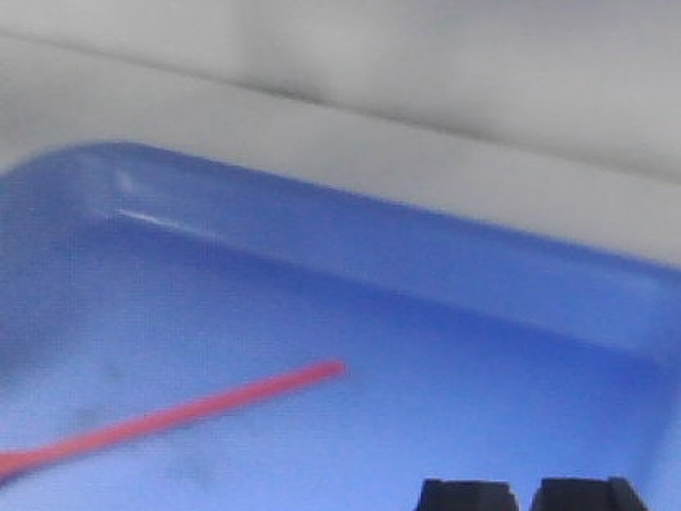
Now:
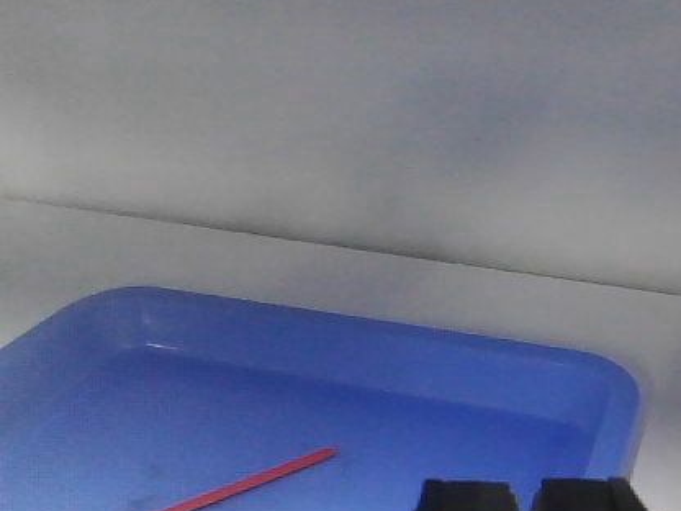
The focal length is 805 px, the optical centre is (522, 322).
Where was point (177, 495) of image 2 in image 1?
[137, 408]
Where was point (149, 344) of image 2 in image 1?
[127, 214]
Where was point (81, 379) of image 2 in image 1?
[39, 250]
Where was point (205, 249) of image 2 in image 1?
[209, 108]
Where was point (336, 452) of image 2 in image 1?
[343, 369]
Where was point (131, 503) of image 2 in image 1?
[78, 414]
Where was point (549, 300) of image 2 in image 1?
[618, 198]
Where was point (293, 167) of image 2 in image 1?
[317, 13]
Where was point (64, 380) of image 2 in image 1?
[17, 250]
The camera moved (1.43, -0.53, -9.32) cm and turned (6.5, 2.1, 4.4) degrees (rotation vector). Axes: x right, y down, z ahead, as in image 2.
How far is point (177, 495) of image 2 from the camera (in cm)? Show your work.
In image 1: (137, 408)
Lens distortion: small
Corrected for the turn = (137, 408) rotated by (-6.5, -2.1, -4.4) degrees = (103, 536)
Parallax in x = 103 - 177 = -74 px
Pixels from centre = 103 - 522 = -419 px
Depth = (focal length * move right - pixels from centre * move ahead) / parallax = (805 * 1.43 - (-419) * (-9.32)) / (-74) = (1151.15 - 3905.08) / (-74) = -2753.93 / (-74) = 37.2 cm
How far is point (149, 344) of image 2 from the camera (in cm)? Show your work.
In image 1: (127, 214)
Lens distortion: small
Corrected for the turn = (127, 214) rotated by (-6.5, -2.1, -4.4) degrees = (89, 337)
Parallax in x = 89 - 149 = -60 px
Pixels from centre = 89 - 522 = -433 px
Depth = (focal length * move right - pixels from centre * move ahead) / parallax = (805 * 1.43 - (-433) * (-9.32)) / (-60) = (1151.15 - 4035.56) / (-60) = -2884.41 / (-60) = 48.1 cm
